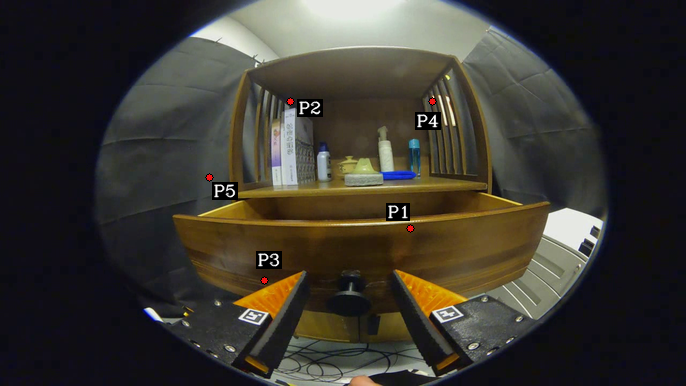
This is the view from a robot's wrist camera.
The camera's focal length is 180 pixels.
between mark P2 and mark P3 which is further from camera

mark P2

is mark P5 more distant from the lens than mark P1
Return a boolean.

true

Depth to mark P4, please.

18.0 inches

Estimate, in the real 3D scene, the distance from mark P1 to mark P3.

6.5 inches

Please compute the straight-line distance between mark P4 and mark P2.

20.7 inches

